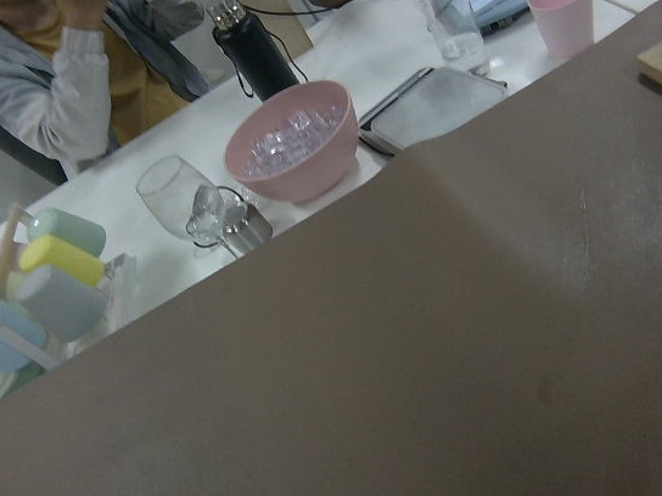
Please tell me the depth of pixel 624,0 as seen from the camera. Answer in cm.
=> 75.2 cm
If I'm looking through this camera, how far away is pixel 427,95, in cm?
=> 75.3 cm
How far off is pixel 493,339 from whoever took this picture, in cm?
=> 41.4 cm
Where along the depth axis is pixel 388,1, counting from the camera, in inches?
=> 42.8 in
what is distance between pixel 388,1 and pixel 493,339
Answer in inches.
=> 34.1 in
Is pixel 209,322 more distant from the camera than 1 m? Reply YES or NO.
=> NO
